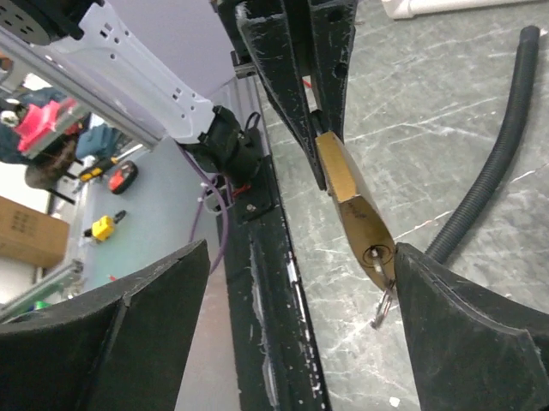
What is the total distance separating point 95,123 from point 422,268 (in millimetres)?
1235

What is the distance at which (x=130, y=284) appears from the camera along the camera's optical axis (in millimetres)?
101

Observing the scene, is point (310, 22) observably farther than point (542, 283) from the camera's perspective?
No

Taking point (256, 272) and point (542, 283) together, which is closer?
point (542, 283)

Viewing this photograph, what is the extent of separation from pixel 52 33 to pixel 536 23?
590 millimetres

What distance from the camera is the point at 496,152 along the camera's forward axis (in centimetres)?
40.6

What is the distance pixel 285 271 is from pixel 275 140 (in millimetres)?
258

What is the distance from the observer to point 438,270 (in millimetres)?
106

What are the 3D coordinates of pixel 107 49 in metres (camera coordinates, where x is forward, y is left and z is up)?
(0.433, 0.184, 0.175)

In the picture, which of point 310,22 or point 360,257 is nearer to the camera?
point 360,257

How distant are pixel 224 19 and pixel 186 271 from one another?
0.118 metres

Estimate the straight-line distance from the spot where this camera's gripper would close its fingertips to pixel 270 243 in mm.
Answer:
427

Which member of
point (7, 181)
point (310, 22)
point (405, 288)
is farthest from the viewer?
point (7, 181)

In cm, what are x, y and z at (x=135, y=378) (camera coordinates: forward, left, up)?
(9.4, 3.4, -4.2)

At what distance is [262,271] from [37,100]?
1250 mm

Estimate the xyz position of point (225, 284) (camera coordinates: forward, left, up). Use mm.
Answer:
(589, 75, -123)

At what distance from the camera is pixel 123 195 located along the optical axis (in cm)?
90.0

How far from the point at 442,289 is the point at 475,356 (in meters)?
0.023

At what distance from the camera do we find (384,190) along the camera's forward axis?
1.629ft

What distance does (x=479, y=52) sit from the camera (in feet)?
1.654

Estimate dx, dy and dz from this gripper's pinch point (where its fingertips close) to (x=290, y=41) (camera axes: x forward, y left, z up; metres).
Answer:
(0.027, 0.003, 0.096)

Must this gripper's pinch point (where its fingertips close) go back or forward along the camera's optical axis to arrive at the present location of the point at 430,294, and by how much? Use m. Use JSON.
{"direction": "back", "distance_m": 0.051}

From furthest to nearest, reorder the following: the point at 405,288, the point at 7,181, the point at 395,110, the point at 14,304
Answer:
the point at 7,181, the point at 14,304, the point at 395,110, the point at 405,288

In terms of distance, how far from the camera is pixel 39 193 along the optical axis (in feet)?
10.081

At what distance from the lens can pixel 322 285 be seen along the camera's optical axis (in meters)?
0.490

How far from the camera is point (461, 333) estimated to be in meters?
0.077

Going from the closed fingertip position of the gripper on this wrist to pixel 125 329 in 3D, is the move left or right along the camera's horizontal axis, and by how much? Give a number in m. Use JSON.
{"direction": "left", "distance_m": 0.044}
